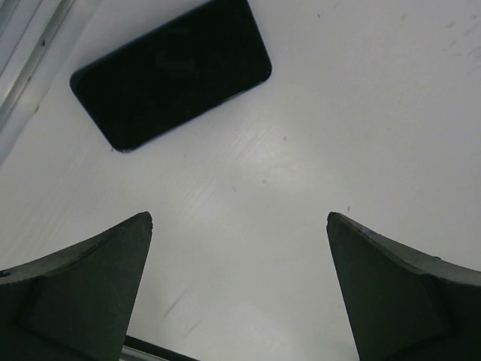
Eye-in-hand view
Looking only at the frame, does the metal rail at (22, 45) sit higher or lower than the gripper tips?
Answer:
Higher.
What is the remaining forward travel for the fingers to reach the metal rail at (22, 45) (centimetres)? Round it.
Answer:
13 centimetres.
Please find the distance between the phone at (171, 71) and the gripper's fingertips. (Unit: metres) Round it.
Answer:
0.14 metres.
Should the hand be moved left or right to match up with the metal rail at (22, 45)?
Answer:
Left.
